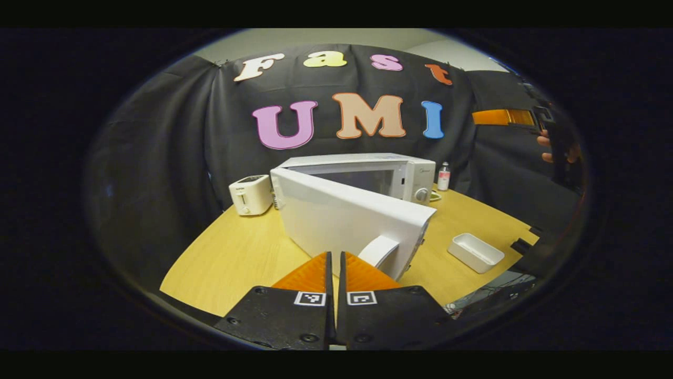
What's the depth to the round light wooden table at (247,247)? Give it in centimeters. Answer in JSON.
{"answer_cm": 39.3}

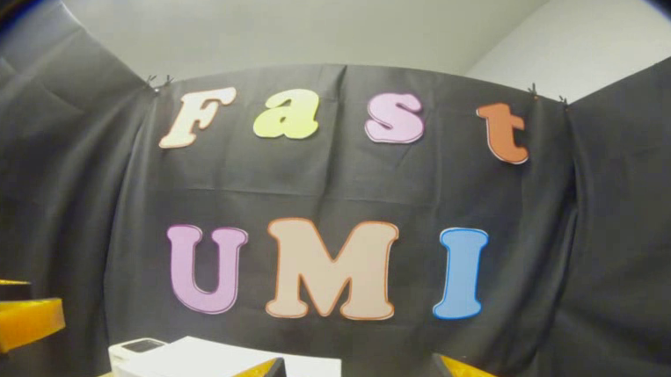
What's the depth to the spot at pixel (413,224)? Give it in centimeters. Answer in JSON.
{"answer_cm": 83.2}

